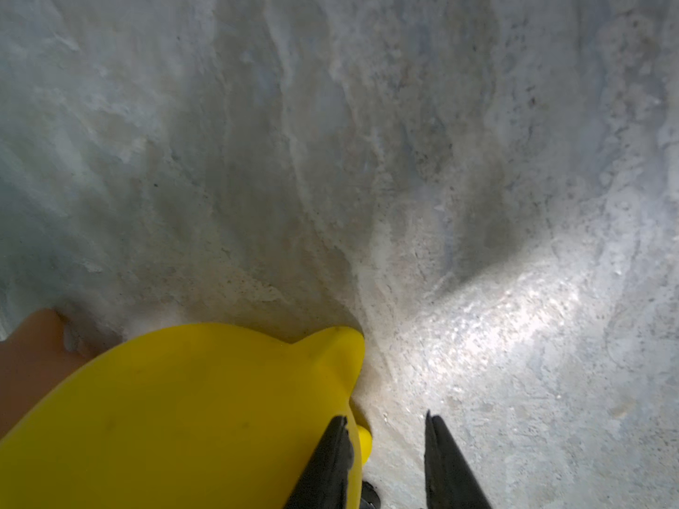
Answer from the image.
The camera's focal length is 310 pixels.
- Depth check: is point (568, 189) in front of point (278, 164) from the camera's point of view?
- Yes
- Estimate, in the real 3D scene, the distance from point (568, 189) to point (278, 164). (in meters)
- 0.102 meters
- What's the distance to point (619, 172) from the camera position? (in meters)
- 0.080 meters
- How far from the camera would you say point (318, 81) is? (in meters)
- 0.108 meters
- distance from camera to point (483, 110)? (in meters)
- 0.089 meters
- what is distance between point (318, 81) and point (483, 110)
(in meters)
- 0.055 meters
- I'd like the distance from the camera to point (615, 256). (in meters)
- 0.087 meters
